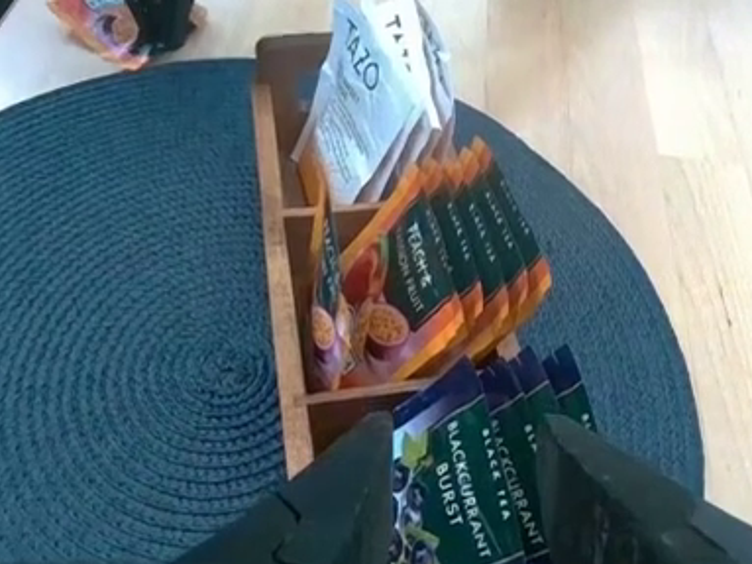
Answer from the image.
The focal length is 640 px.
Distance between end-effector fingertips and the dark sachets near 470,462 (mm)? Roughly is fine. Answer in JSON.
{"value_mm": 61}
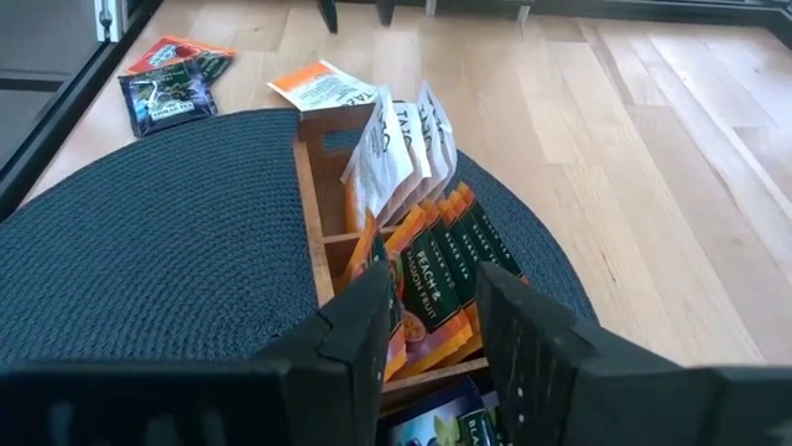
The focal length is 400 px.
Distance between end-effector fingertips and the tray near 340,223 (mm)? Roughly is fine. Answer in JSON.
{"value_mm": 137}
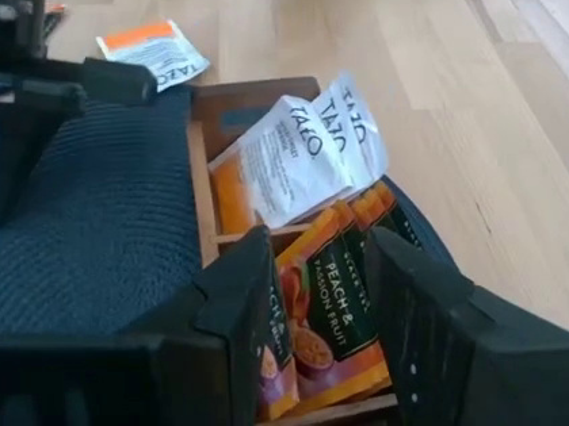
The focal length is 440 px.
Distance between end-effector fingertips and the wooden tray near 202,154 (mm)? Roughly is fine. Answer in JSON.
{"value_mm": 137}
